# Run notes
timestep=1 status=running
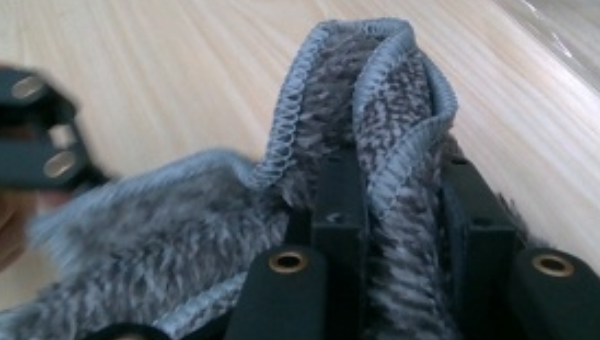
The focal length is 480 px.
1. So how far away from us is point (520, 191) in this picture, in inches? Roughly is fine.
8 inches
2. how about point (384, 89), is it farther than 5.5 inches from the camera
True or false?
False
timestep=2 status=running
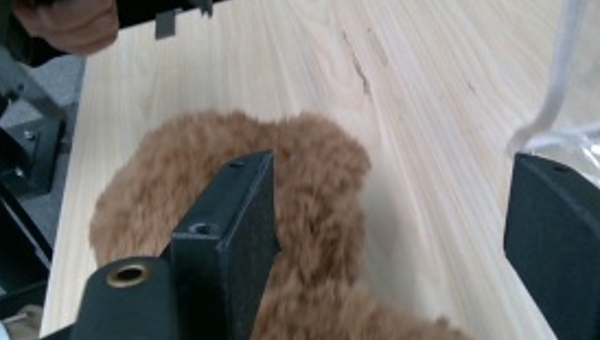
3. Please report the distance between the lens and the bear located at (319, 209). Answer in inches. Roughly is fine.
9 inches
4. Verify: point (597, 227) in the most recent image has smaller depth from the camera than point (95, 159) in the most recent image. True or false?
True
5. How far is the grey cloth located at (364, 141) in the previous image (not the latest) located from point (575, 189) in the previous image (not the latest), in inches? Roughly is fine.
6 inches
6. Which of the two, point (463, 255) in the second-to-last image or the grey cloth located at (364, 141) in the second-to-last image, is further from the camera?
The grey cloth located at (364, 141) in the second-to-last image
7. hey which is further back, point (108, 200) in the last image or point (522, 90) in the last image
Point (522, 90) in the last image
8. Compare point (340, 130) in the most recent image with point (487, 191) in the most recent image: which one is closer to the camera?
Point (340, 130) in the most recent image
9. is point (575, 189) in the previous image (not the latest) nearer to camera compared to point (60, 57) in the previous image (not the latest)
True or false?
True
